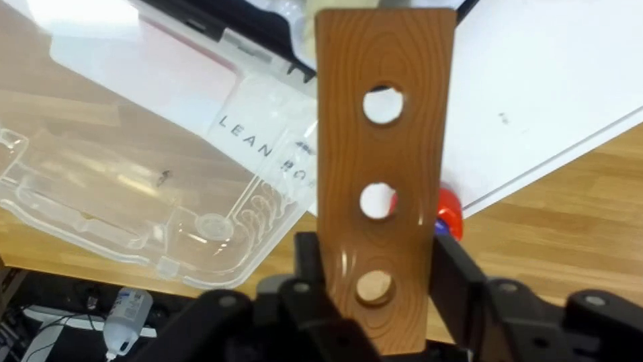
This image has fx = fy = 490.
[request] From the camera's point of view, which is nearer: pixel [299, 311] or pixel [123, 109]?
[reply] pixel [299, 311]
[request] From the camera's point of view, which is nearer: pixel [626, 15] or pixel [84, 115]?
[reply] pixel [626, 15]
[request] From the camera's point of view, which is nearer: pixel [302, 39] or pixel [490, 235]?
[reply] pixel [302, 39]
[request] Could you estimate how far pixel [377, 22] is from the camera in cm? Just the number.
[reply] 14.7
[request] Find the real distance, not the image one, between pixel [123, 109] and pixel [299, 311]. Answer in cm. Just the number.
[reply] 30.3
